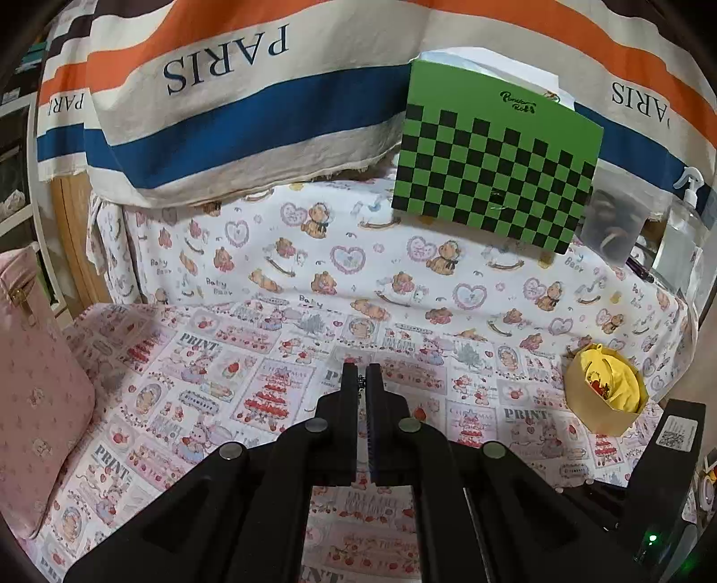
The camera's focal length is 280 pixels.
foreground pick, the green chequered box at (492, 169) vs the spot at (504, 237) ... The green chequered box at (492, 169).
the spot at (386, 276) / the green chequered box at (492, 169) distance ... 14.9 cm.
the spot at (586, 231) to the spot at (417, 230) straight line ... 23.7 cm.
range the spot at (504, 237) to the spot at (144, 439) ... 37.7 cm.
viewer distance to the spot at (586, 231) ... 25.3 cm.
